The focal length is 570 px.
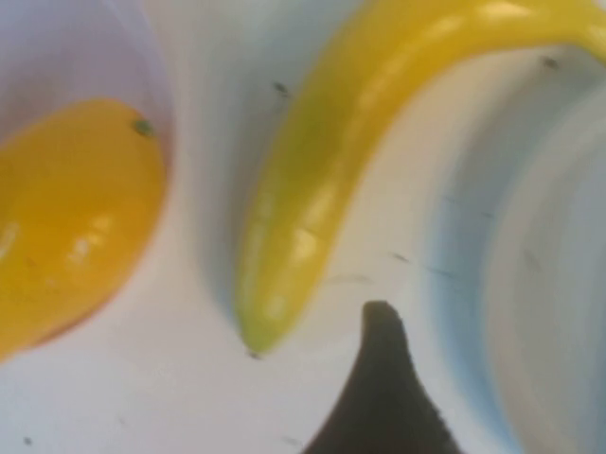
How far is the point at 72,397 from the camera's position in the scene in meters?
0.26

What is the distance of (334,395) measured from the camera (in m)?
0.24

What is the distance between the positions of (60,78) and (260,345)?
5.96 inches

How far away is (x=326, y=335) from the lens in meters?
0.24

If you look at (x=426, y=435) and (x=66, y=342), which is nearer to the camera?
(x=426, y=435)

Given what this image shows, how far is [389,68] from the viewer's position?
0.21m

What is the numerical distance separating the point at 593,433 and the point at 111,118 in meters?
0.22

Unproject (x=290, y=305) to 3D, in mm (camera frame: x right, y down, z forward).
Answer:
(-4, 26, 219)

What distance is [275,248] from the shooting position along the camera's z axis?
0.21 metres

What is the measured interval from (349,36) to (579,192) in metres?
0.11

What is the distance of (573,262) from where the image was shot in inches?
8.98

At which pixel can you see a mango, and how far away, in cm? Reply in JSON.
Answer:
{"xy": [66, 218], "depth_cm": 19.3}

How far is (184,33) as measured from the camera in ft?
0.83

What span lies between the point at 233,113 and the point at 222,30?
0.04 meters

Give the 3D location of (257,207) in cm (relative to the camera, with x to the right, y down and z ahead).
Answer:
(-1.7, -1.2, 22.0)

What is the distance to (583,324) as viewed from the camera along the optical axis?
228 mm

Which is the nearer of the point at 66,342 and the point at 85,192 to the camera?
the point at 85,192

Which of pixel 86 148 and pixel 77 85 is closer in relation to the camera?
pixel 86 148
